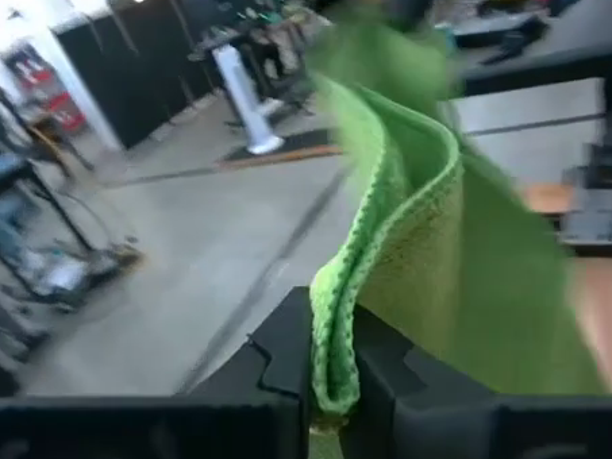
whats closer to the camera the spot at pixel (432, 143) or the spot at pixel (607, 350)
The spot at pixel (432, 143).
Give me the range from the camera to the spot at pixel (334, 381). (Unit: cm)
8.3 cm.
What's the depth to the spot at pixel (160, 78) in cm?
484.2 cm.
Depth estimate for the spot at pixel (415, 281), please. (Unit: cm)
11.5 cm.
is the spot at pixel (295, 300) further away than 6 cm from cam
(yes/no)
Yes.
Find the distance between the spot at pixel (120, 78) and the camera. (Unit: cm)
464.0 cm.
